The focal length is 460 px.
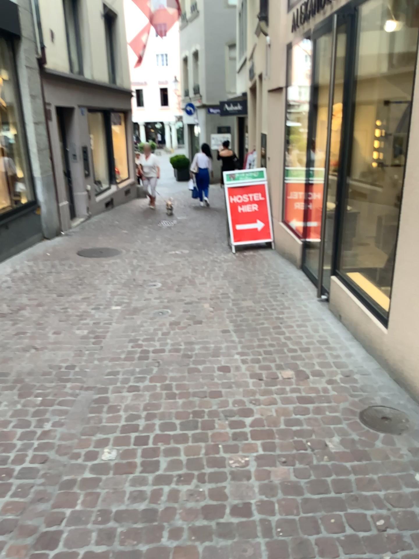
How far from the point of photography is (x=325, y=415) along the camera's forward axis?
2.64 meters

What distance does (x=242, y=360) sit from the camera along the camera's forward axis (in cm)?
337

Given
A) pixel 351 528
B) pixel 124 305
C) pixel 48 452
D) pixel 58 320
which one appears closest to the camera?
pixel 351 528

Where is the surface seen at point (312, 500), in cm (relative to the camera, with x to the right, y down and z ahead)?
(45, 99, 200)

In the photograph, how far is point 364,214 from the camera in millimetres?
3936

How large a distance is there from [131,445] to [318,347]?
5.57 feet

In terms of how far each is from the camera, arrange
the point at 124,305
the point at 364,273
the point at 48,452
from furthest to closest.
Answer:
the point at 124,305, the point at 364,273, the point at 48,452

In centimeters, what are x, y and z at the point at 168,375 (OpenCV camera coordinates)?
(-28, 71, 319)

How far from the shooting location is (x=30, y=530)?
1.92m

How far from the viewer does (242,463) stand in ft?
7.40

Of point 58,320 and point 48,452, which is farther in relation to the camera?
point 58,320

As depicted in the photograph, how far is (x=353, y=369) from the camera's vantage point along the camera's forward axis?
10.4ft

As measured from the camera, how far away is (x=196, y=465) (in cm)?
226

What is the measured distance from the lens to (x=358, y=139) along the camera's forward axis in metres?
3.96

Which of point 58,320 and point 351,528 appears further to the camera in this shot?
point 58,320

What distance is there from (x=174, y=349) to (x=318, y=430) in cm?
143

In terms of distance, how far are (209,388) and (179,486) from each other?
91 cm

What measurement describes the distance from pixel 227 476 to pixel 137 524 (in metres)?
0.47

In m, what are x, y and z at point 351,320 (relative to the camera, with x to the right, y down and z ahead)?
(1.15, 0.38, 3.71)

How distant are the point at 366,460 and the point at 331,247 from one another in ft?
8.46

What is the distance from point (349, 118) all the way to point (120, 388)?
9.62ft

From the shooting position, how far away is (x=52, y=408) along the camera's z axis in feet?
9.26

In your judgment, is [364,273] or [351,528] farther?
[364,273]
